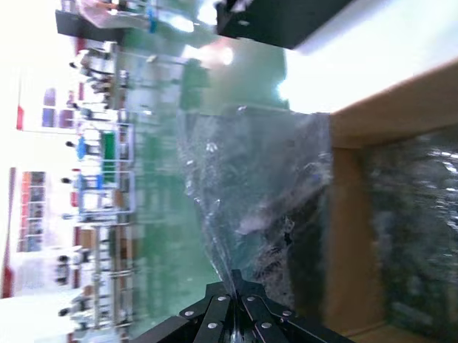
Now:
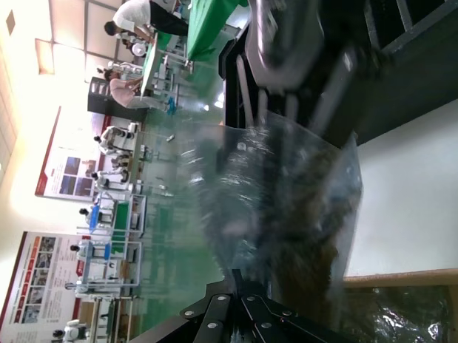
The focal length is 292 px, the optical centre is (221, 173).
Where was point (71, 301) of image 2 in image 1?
[70, 230]
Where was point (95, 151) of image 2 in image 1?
[71, 76]
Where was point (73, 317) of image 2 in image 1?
[75, 243]
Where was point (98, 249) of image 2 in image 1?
[90, 180]
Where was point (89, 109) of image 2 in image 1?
[59, 31]
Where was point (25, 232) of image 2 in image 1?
[13, 168]
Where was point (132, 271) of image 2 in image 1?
[126, 200]
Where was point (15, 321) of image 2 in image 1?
[21, 250]
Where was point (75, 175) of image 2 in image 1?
[54, 107]
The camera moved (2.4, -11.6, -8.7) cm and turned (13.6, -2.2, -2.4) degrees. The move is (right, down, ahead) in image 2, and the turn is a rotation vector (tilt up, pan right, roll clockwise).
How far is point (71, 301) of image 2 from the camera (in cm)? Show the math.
Same point in image 1: (70, 230)
Lens distortion: small
With the camera's turn undone = (70, 230) rotated by (-13.6, 2.2, 2.4) degrees = (69, 298)
Shift in y = 298 - 301 = -3 px, too small to triangulate
Estimated depth ≈ 616.0 cm
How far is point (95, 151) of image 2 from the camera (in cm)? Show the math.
Same point in image 1: (71, 76)
Lens distortion: small
With the camera's turn undone = (71, 76) rotated by (-13.6, 2.2, 2.4) degrees = (94, 144)
Shift in y = 144 - 151 = -7 px, too small to triangulate
Estimated depth ≈ 744.9 cm
